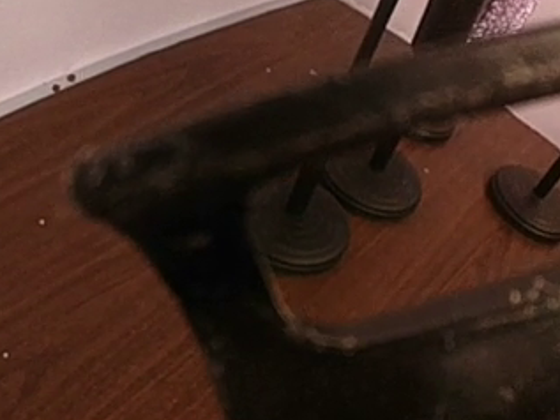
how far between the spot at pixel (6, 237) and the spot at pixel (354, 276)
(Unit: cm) 29.0
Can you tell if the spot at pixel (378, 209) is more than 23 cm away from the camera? yes
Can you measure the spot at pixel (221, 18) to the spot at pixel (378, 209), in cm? 36.5
